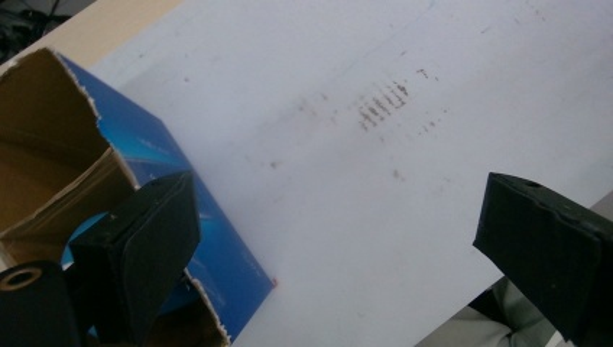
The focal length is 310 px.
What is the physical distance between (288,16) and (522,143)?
0.325m

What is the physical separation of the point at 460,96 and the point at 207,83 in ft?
1.018

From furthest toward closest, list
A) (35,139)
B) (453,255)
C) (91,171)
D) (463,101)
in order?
(463,101) → (453,255) → (35,139) → (91,171)

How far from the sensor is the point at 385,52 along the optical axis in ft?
1.269

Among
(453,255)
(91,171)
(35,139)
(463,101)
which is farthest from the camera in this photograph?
(463,101)

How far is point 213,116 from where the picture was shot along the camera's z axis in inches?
15.08

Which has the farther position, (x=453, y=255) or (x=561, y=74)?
(x=561, y=74)

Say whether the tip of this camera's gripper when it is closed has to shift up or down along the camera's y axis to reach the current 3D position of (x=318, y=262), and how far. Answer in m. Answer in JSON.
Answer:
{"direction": "down", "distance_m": 0.095}

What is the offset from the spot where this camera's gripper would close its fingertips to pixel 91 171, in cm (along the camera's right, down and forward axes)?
(-15.6, -0.8, 9.9)

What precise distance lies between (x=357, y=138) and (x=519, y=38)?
239 millimetres

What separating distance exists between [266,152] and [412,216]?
0.609 feet

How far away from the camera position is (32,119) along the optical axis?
266 mm

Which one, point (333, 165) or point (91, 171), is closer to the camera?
point (91, 171)

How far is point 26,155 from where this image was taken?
278 millimetres

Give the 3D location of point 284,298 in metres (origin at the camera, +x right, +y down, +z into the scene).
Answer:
(-0.024, 0.142, 0.352)

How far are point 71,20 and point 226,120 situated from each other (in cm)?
27.3

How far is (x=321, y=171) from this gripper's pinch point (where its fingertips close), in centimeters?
25.8

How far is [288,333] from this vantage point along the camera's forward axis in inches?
13.66

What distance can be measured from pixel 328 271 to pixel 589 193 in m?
0.312

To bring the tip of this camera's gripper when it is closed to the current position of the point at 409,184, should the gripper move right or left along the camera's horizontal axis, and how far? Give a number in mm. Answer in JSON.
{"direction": "right", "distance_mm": 111}

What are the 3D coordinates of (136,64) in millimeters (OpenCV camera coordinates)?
(-215, -139, 396)

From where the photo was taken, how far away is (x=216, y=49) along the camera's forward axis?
1.295 feet

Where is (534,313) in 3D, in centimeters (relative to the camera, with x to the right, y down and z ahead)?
(35.1, 21.5, 47.6)

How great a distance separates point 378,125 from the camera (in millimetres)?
375

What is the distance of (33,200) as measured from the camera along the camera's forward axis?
25.4cm

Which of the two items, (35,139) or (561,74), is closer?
(35,139)

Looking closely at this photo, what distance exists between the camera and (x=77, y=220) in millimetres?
244
